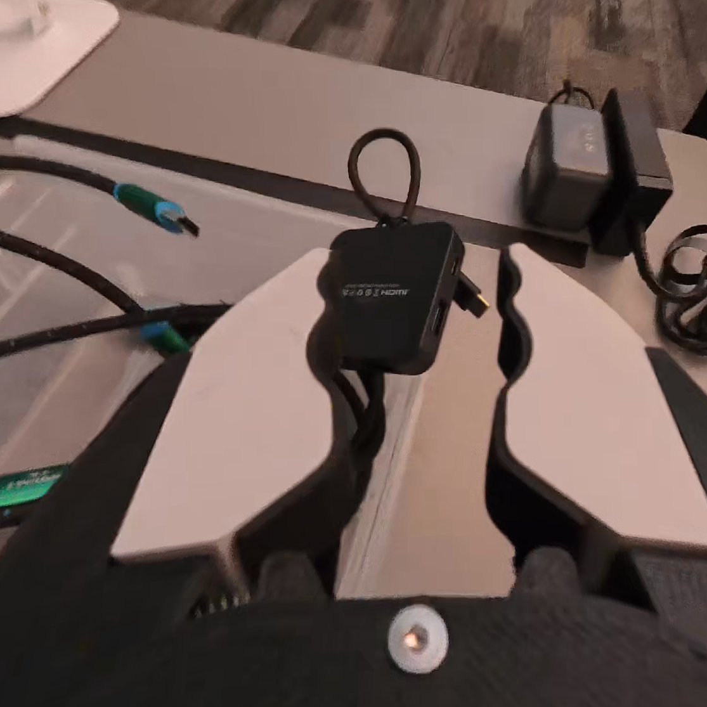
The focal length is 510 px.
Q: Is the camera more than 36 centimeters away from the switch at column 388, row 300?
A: No.
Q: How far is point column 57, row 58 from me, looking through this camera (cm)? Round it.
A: That's 43 centimeters.
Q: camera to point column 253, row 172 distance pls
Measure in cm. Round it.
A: That's 38 centimeters.
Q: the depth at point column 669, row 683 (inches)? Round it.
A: That's 2 inches.
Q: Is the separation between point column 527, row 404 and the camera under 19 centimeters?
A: Yes.
